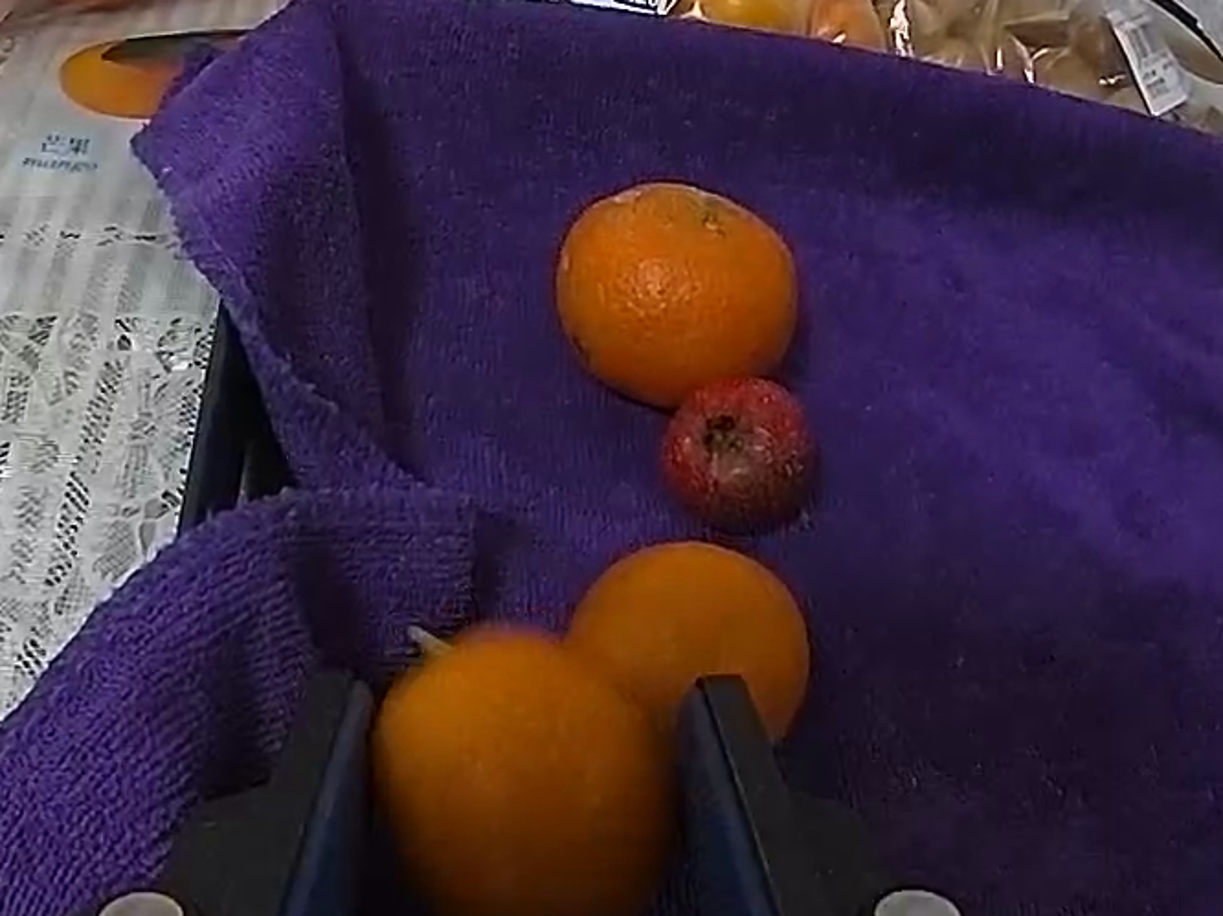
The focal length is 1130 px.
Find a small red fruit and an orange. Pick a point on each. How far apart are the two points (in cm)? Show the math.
Small red fruit: pixel (740, 458), depth ≈ 17.0 cm
Orange: pixel (669, 283), depth ≈ 17.9 cm
Gap across the image ≈ 2.9 cm
Depth gap = 17.9 − 17.0 = 0.9 cm
Straight-line distance = √(gap across the image² + depth gap²) = √(2.9² + 0.9²) = 3.0 cm
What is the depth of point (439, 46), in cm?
22.1
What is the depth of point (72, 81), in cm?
24.6
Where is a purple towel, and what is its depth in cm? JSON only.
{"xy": [1148, 689], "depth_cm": 17.0}
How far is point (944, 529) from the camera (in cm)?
18.7
